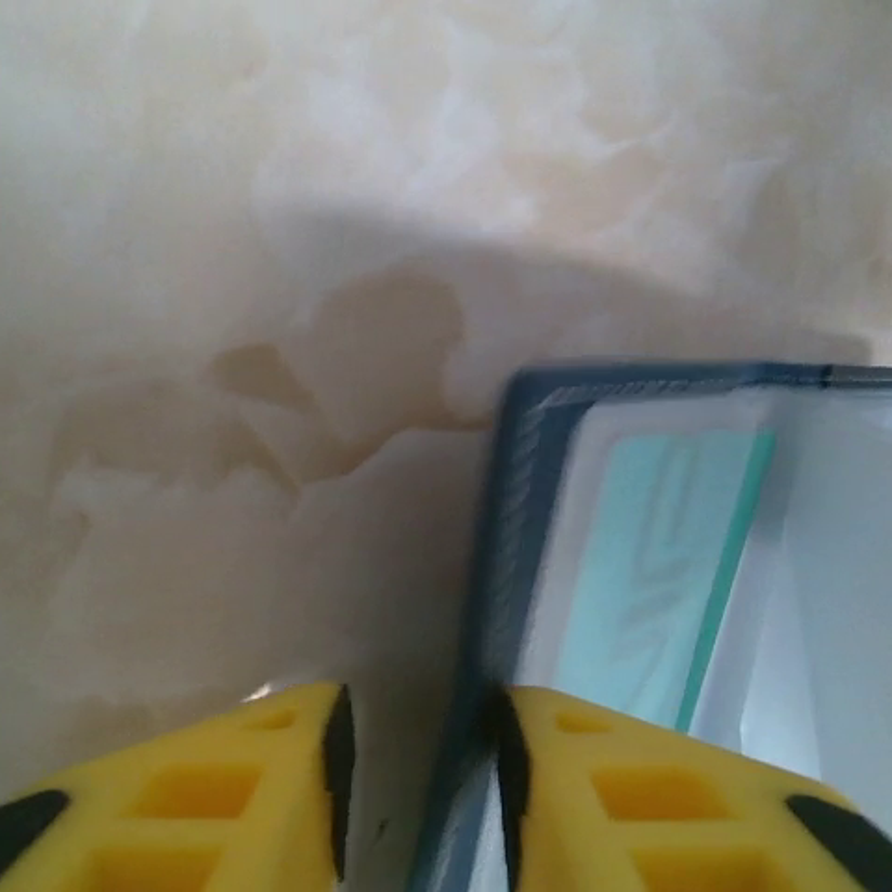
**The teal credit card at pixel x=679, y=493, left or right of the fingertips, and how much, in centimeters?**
5.1 cm to the right

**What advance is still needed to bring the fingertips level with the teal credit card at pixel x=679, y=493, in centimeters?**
about 6.1 cm

